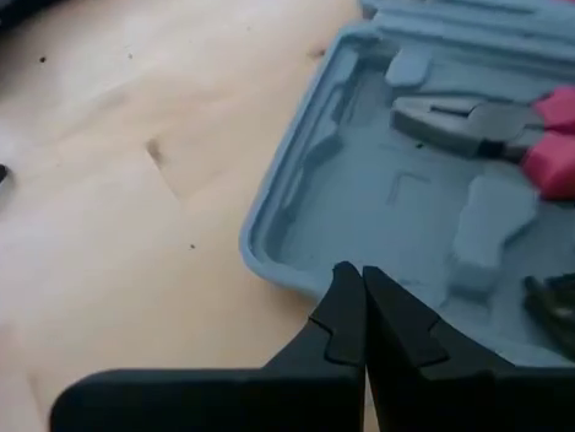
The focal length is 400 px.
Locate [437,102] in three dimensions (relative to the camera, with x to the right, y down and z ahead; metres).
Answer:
(0.063, -0.048, 0.163)

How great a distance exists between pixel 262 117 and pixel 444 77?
0.084m

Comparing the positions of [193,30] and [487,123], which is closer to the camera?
[487,123]

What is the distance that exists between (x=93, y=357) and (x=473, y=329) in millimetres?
133

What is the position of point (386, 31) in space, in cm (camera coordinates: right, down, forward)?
(4.6, -8.6, 18.1)

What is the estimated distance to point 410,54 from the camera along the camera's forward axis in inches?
6.95

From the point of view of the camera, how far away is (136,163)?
189 millimetres

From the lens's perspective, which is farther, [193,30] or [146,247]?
[193,30]

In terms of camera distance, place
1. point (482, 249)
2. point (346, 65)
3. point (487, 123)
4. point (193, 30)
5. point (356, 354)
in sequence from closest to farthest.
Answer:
point (356, 354) → point (482, 249) → point (487, 123) → point (346, 65) → point (193, 30)

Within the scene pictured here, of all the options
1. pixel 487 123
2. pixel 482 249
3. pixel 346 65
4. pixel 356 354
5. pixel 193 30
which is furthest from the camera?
pixel 193 30

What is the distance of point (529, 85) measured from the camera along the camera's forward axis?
0.161 metres

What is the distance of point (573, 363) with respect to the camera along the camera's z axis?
0.108 m

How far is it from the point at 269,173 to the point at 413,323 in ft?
0.305

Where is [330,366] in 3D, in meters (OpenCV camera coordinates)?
(0.006, 0.021, 0.056)

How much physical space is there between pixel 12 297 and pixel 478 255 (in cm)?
17.8

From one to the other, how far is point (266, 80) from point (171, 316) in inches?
4.76

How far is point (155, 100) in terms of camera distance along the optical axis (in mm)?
207

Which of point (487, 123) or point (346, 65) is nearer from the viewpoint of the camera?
point (487, 123)

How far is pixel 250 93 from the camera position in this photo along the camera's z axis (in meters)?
0.199

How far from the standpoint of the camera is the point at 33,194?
0.621ft

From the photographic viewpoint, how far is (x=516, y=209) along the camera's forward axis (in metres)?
0.137

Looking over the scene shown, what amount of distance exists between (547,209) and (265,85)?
0.138 metres

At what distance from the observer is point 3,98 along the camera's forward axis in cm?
22.3
